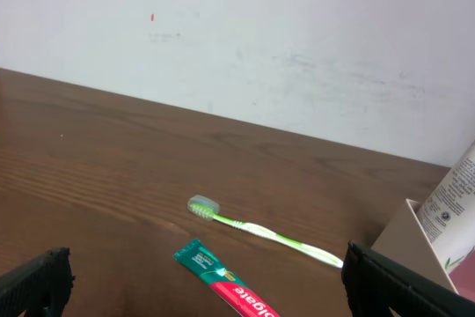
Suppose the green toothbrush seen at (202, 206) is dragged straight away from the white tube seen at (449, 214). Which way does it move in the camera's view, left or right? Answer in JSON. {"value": "left"}
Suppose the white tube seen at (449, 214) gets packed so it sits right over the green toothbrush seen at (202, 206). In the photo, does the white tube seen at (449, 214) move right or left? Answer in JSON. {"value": "left"}
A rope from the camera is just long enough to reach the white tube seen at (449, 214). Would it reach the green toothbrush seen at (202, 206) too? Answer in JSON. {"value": "no"}
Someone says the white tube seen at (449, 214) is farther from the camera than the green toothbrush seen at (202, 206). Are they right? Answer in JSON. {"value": "no"}
